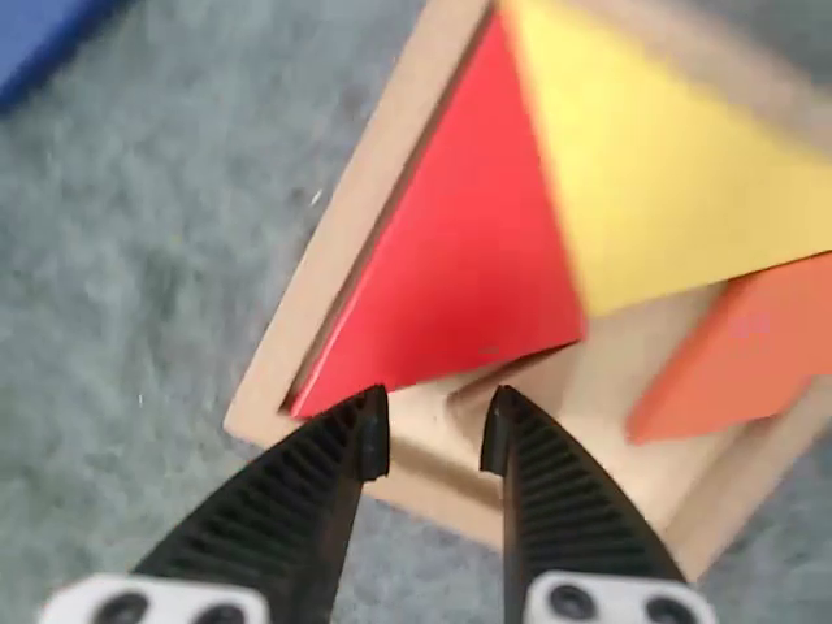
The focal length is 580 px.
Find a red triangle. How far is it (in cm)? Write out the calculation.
Pixel: (463, 289)
Edges: (393, 214), (581, 311)
Size in pixels = √((581 - 393)² + (311 - 214)²) = 212 px
Physical size ≈ 4.5 cm
Distance from the camera = focal length × physical size / size in pixels = 580 × 4.5 / 212 = 12.3 cm
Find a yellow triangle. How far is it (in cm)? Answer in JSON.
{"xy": [680, 191], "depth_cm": 11.8}
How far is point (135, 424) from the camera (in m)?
0.141
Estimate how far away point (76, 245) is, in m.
0.129
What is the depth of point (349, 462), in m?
0.102
